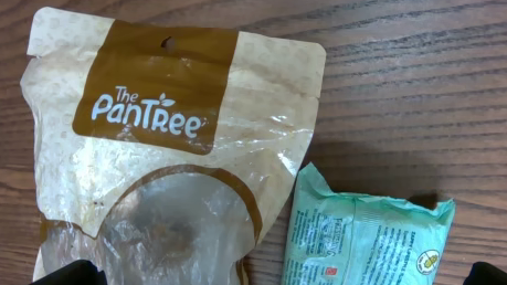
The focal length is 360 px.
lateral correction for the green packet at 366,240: right
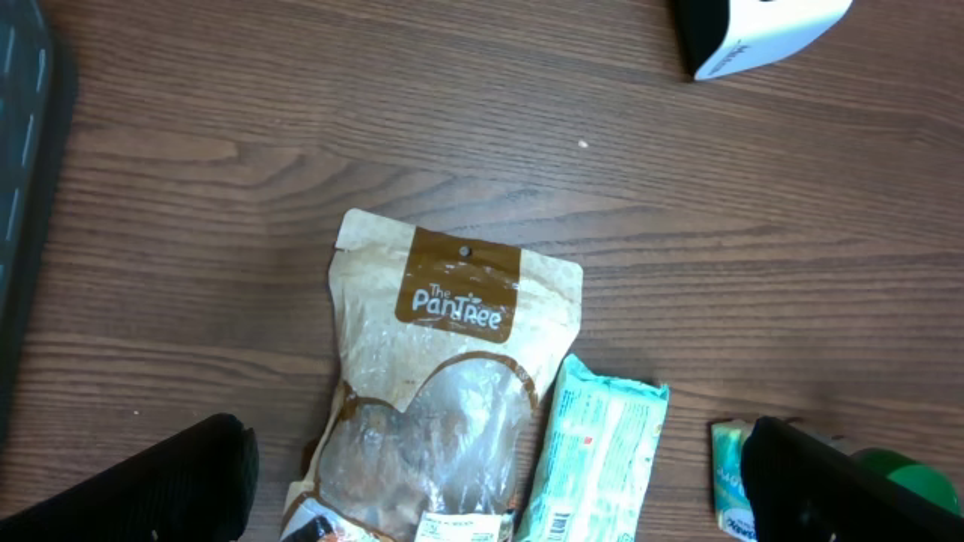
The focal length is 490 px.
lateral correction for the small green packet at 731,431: right
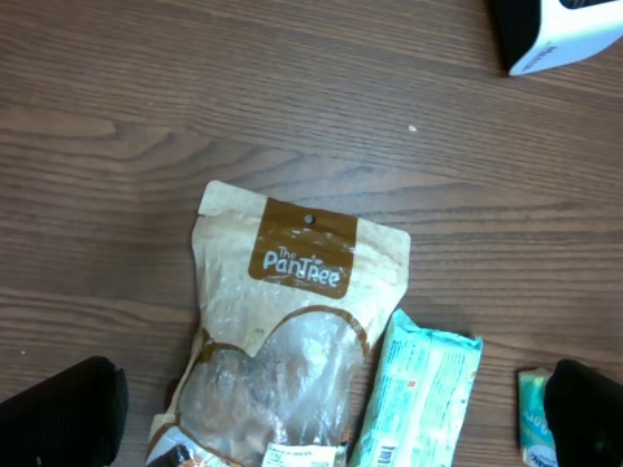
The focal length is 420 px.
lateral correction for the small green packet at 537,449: right
